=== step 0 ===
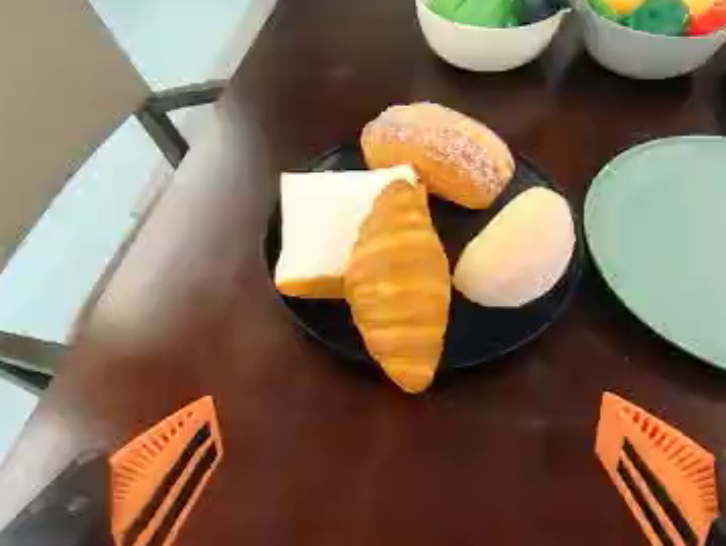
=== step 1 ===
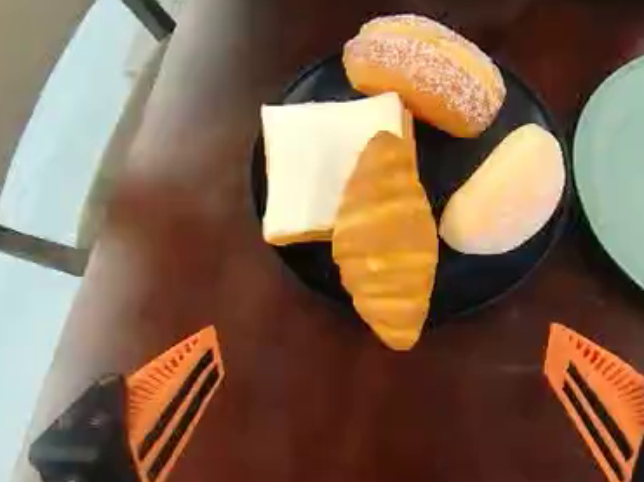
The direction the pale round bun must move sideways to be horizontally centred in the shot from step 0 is left.
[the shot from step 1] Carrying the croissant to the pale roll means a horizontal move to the right in the frame.
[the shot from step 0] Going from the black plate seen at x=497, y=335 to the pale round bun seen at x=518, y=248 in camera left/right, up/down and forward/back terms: 1 centimeter to the right, 6 centimeters up and 1 centimeter back.
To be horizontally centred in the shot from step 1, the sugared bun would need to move left.
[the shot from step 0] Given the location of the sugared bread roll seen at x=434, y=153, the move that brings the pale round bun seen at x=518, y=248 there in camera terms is 5 centimeters to the left, 8 centimeters up and 6 centimeters forward.
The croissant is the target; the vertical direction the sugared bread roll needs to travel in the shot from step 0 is down.
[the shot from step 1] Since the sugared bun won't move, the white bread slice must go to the right in the image to meet it.
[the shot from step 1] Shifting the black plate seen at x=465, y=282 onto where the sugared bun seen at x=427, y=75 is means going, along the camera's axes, 3 centimeters to the left, 16 centimeters up and 0 centimeters forward.
